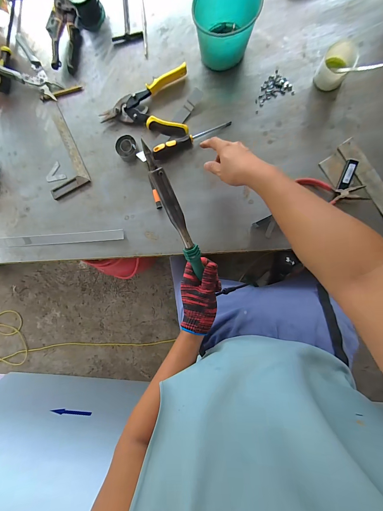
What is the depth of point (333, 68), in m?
0.492
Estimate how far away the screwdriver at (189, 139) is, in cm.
57.7
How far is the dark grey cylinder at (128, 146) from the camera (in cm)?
60.3
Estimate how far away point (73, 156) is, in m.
0.632
